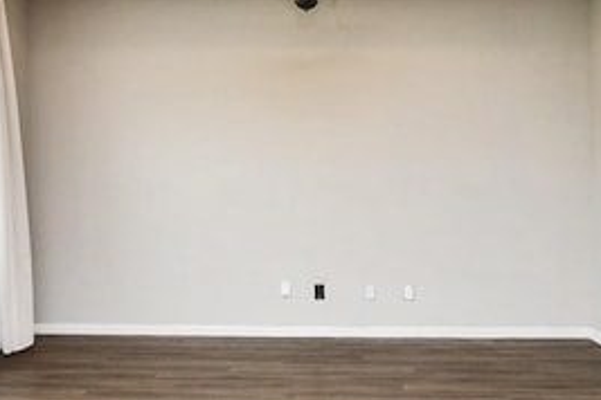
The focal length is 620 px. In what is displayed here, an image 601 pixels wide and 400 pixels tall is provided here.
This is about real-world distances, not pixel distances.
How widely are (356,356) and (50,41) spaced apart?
3635mm

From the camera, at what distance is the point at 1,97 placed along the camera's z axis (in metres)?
4.44

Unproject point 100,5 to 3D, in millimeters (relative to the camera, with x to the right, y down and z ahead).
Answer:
(-1705, -1657, 5219)

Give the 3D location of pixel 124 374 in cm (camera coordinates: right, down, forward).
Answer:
(-117, 116, 414)

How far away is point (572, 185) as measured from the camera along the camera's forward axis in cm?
518

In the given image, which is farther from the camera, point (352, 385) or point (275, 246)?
point (275, 246)

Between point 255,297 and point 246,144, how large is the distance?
51.1 inches

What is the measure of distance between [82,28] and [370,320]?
11.4ft

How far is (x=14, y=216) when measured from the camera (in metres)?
4.58

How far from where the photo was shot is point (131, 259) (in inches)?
207

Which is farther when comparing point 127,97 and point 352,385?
point 127,97

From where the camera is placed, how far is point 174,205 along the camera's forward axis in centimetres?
525

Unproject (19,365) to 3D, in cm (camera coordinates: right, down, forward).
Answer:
(-197, 115, 434)

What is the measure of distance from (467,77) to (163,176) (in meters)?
2.69

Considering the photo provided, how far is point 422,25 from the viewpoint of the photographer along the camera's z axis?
17.0ft

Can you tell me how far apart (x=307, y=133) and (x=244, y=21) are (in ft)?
3.58

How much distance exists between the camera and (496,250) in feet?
17.0

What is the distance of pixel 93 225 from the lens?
17.2 ft

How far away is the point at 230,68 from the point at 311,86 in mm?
703

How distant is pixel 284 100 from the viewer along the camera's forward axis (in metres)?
5.23
